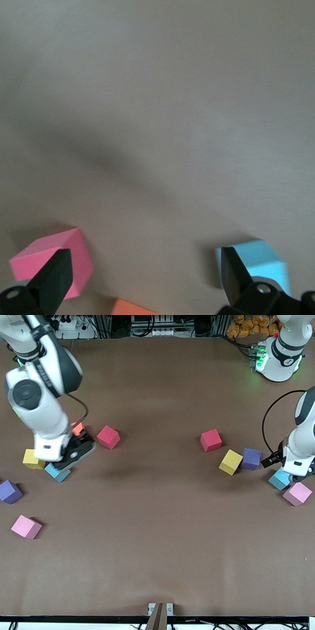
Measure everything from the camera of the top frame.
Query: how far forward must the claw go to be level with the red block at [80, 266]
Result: about 133 mm
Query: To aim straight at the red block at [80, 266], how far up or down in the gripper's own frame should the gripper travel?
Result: 86 mm down
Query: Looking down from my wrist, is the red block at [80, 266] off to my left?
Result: yep
